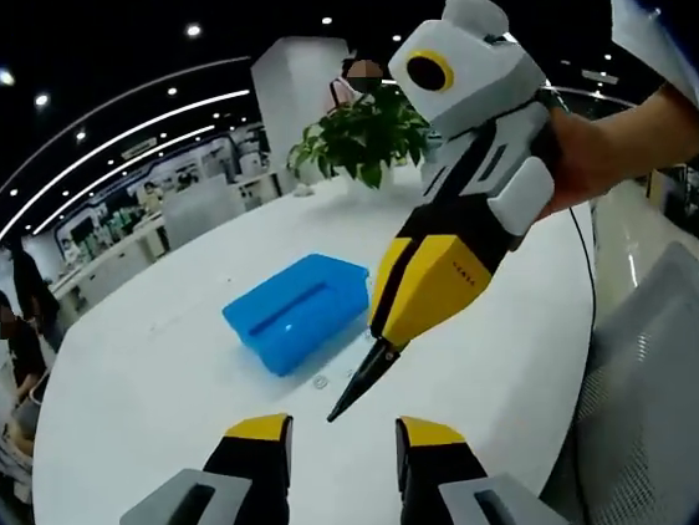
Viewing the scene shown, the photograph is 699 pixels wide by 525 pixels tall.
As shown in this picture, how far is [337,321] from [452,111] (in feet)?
0.827

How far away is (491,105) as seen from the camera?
10.6cm

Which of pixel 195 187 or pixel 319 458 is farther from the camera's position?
pixel 195 187

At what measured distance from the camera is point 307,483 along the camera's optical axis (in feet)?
0.516

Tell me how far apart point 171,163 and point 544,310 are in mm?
4809

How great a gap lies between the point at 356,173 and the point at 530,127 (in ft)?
1.929

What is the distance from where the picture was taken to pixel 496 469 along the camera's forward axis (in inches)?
5.24

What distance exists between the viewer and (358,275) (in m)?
0.319

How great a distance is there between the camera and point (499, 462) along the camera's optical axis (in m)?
0.138

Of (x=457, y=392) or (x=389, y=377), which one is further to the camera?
(x=389, y=377)

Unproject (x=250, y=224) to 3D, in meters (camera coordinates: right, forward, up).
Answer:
(-0.330, 0.835, 0.132)

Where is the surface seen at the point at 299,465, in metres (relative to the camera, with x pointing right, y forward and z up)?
(-0.044, 0.173, -0.173)

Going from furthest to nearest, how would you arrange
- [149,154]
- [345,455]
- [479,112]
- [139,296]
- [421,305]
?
[149,154]
[139,296]
[345,455]
[479,112]
[421,305]

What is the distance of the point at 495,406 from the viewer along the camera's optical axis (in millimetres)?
185

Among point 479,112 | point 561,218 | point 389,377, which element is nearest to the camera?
point 479,112

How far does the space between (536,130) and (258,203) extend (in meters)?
3.148

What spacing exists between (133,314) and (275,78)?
3177 millimetres

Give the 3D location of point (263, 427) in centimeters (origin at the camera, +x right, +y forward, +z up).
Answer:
(-3.3, 8.2, -6.2)

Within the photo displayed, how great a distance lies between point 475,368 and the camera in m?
0.226

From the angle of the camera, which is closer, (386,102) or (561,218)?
(561,218)

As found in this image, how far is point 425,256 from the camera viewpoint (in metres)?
0.098

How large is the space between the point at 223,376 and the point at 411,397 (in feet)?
0.743

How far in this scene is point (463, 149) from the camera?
135 millimetres
